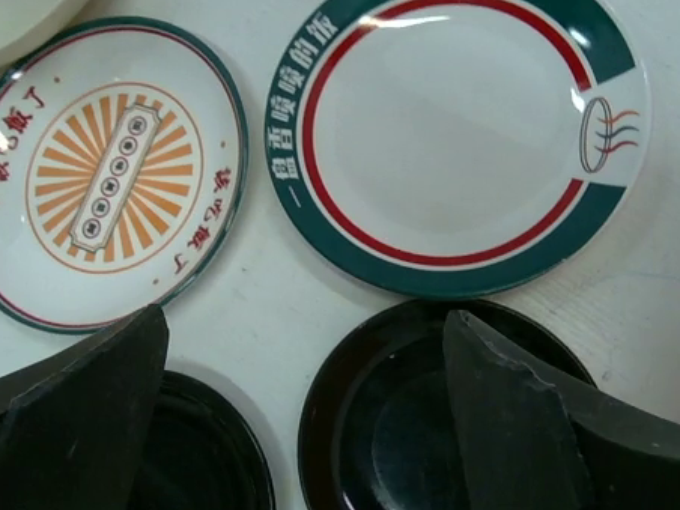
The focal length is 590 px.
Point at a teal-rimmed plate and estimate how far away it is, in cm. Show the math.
Position in the image: (456, 121)
Edges: (297, 227), (611, 18)
Apparent size = sqrt((611 - 297)**2 + (227 - 18)**2) = 377 px
Real size ~ 19.4 cm
Distance = focal length * real size / apparent size = 590 * 19.4 / 377 = 30.4 cm
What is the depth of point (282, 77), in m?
0.334
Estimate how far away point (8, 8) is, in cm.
41.2
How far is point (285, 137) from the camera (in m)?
0.330
